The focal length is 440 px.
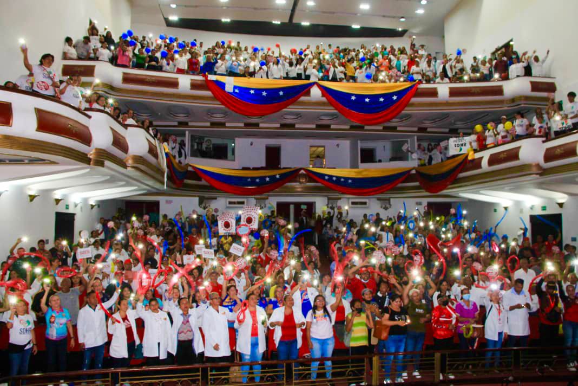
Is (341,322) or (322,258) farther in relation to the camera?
(322,258)

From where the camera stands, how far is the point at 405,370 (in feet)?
23.2

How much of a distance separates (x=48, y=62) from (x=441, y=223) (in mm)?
12878

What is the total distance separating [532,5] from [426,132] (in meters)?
6.06

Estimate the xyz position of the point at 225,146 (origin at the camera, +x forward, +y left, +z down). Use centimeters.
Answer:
(2031, 294, -218)

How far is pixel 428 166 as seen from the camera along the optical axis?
48.4ft

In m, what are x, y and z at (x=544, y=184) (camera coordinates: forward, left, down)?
(12.87, -7.55, -0.25)

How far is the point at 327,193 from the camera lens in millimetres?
17969

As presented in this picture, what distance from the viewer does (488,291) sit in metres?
7.26

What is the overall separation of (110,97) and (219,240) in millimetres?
6417

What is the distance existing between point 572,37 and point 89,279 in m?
15.5

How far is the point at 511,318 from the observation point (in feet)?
24.0

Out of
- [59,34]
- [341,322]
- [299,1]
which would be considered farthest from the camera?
[299,1]

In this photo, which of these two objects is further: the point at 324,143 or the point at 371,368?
the point at 324,143

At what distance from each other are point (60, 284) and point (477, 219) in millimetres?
17103

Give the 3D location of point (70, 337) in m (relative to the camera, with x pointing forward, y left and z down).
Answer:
(6.49, 3.25, 2.15)

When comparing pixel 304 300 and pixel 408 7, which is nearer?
pixel 304 300

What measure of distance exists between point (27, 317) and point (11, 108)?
2.92 m

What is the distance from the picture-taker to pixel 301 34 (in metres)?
22.3

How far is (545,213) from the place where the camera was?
14430 mm

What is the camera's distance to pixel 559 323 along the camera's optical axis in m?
7.61

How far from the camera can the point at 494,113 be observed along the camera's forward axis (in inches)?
682

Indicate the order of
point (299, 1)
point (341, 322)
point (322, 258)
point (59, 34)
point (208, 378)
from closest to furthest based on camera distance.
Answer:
1. point (208, 378)
2. point (341, 322)
3. point (59, 34)
4. point (322, 258)
5. point (299, 1)
